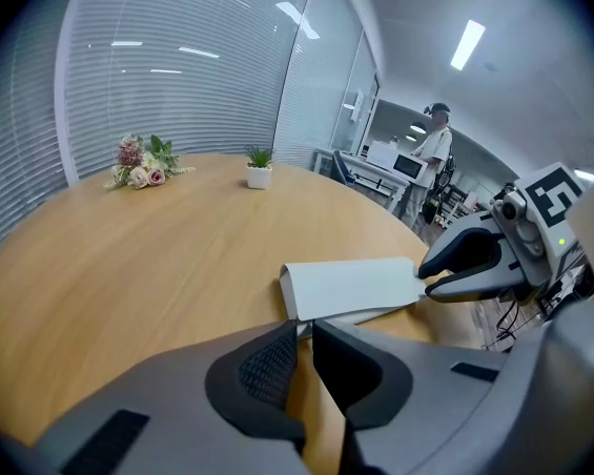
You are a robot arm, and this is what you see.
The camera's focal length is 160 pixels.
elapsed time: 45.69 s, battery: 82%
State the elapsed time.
The elapsed time is 45.69 s.
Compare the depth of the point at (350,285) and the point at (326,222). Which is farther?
The point at (326,222), it's more distant.
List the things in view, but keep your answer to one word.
Table
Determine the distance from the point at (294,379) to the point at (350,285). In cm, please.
Straight line: 9.4 cm.
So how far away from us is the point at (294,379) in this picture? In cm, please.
Estimated at 9.3 cm.
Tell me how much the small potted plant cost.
I can't tell the plant's price from a photo.
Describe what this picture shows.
Two robotic grippers are at a round wooden table with a folded white item, a small potted plant and a bunch of flowers on it, while a person stands in the office behind.
